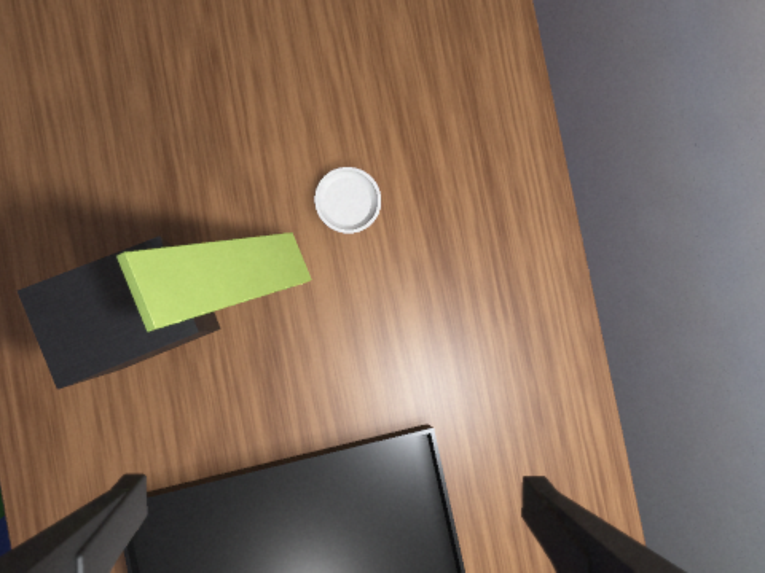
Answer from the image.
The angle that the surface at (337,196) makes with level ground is 0 deg.
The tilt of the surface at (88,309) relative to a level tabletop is 0 deg.
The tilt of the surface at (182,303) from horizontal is 63 deg.
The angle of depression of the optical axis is 80 deg.
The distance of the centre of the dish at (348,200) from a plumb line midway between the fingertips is 0.163 m.
